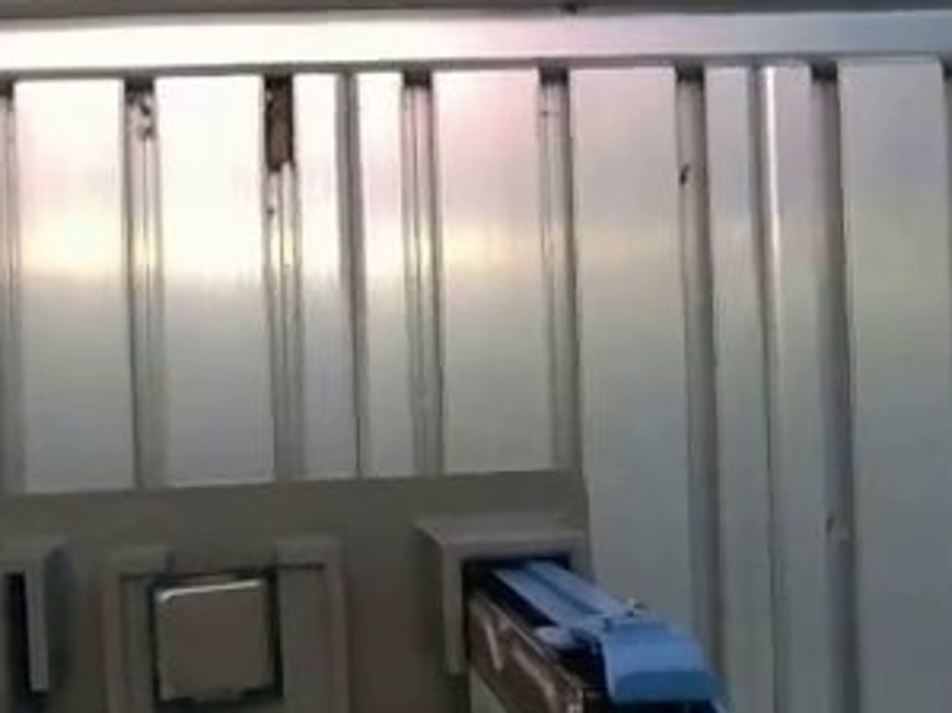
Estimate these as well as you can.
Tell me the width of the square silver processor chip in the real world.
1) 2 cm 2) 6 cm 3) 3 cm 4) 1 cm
3) 3 cm
